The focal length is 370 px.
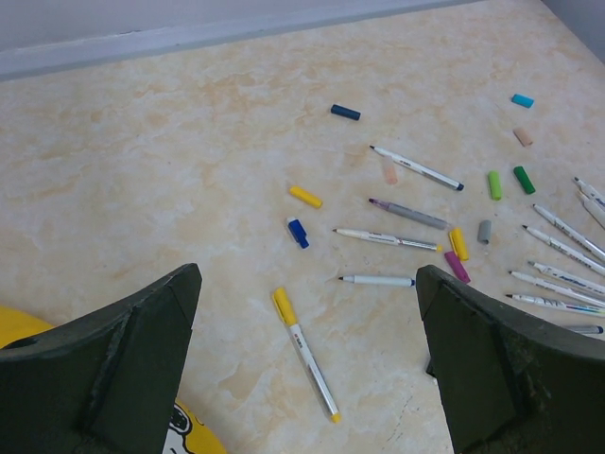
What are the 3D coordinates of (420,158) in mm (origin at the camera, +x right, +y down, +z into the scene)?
(156, -95, 509)

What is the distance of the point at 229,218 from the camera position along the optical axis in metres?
0.430

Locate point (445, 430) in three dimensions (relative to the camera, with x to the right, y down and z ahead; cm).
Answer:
(13.7, 20.2, 36.3)

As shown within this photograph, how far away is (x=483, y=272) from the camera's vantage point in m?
0.445

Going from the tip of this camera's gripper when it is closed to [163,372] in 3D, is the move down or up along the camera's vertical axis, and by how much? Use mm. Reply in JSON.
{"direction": "down", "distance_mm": 25}

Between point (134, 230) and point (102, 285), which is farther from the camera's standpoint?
point (134, 230)

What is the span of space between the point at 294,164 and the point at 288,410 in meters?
0.286

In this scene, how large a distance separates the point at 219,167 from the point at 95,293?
0.197 meters

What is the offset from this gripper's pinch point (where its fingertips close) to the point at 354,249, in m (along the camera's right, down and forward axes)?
(0.054, 0.006, 0.286)

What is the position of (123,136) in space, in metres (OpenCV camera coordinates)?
(-0.231, -0.114, 0.460)

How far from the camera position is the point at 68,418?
69mm

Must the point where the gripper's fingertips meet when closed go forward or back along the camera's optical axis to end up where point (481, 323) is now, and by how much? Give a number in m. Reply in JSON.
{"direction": "back", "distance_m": 0.057}

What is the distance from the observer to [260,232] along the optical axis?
1.405ft

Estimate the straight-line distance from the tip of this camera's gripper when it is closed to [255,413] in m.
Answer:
0.257

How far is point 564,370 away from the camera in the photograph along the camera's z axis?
0.063 meters

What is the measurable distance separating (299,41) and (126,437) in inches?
23.64

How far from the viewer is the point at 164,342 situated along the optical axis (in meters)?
0.113

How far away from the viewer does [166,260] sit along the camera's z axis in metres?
0.399

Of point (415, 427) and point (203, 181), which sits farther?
point (203, 181)

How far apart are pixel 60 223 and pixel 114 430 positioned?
392mm

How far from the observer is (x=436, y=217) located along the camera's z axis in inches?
18.53

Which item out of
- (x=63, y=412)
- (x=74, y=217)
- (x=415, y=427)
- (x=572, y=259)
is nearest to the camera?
(x=63, y=412)

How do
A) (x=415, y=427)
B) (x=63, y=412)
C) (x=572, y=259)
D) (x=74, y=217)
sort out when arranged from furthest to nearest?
(x=572, y=259), (x=74, y=217), (x=415, y=427), (x=63, y=412)

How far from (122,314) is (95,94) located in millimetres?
495

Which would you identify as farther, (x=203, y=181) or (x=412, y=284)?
(x=203, y=181)

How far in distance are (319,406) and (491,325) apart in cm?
31.0

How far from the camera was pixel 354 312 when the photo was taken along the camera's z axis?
1.320ft
